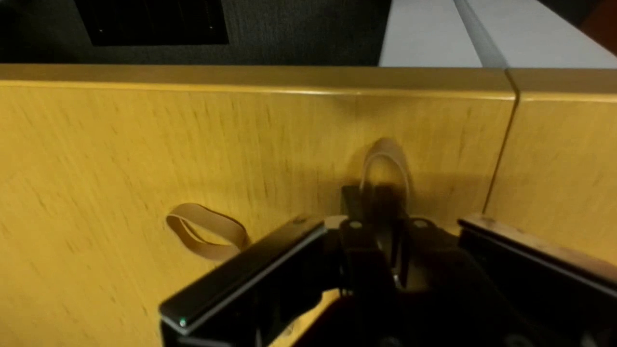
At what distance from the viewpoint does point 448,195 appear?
0.558 ft

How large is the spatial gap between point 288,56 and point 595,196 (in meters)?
0.939

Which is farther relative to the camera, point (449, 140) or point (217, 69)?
point (217, 69)

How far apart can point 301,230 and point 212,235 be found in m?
0.130

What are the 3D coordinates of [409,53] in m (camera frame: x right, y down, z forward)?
(0.056, -0.067, 0.196)

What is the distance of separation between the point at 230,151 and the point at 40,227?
204 mm

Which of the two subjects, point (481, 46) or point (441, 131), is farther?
point (481, 46)

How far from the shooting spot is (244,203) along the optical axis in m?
0.210

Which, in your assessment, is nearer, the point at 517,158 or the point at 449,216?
the point at 517,158

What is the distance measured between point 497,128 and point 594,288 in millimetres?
70

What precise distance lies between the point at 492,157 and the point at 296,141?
0.089m

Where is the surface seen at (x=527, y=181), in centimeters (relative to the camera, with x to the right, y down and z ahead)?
(9.5, 0.3, 15.5)

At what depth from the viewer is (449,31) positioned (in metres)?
0.223

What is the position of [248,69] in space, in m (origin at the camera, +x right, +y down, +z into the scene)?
(-0.031, -0.054, 0.180)

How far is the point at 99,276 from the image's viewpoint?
1.017 ft

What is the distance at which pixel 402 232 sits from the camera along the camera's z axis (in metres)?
0.126

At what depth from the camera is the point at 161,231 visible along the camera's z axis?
0.248 meters

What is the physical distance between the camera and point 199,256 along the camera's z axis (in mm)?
228

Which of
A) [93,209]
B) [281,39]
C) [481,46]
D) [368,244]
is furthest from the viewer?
[281,39]

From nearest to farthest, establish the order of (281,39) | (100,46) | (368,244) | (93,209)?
(368,244)
(93,209)
(281,39)
(100,46)

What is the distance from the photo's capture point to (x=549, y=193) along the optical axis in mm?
155

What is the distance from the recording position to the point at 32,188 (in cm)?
25.4

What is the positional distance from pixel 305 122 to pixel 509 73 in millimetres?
90
